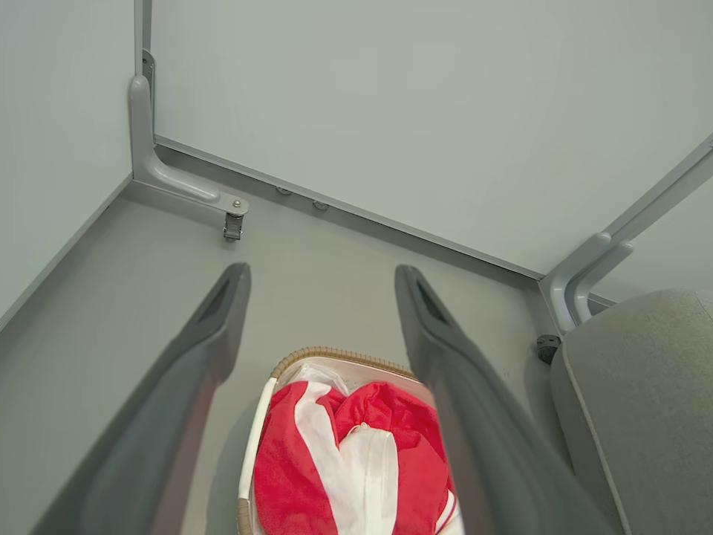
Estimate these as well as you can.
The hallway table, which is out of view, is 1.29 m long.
how far behind the spot at pixel (643, 313), depth-wise, is the spot at pixel (323, 179)? Use centimeters. Roughly is fine. Tell me briefly. Answer: The gap is 13 cm.
Need the farther of the spot seen at (357, 453) and the spot at pixel (194, 104) from the camera. Tell me briefly. Answer: Probably the spot at pixel (194, 104).
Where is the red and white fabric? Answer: The red and white fabric is in the light-coloured basket.
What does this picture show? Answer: Two dark gripper fingers reach over a light-coloured basket holding red and white fabric on a grey floor, with white panels on wheeled metal legs behind and a grey upholstered piece of furniture at the right.
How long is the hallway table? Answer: 1.29 m
What is the true 3D distance from the spot seen at (357, 453) to the spot at pixel (323, 179)? Use centimeters. Roughly is fine. Tell me briefly. Answer: It's about 51 cm.
How far is the spot at pixel (493, 131) from me, looking through this camera? Use centimeters. Roughly is fine. Tell me briefly. Answer: Looks like 66 cm.
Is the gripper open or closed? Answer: The gripper is open, with a wide gap between its two fingers.
